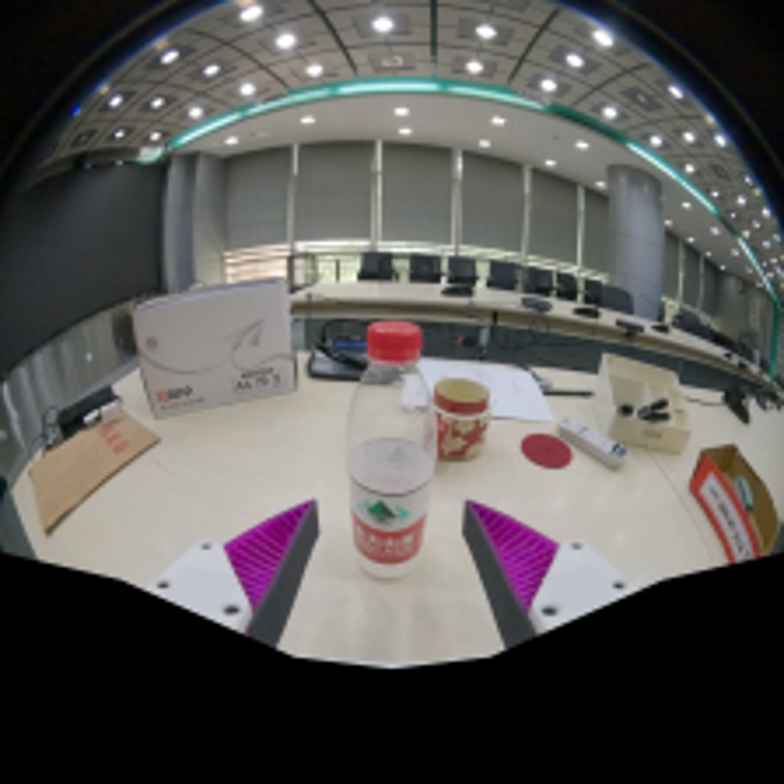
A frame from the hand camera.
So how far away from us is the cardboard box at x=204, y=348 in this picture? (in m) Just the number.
0.467
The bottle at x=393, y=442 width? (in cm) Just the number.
5.7
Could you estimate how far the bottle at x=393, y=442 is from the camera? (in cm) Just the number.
18.2
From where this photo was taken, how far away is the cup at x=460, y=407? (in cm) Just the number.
38.5
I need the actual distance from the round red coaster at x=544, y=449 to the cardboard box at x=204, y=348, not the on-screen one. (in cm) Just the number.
60.0
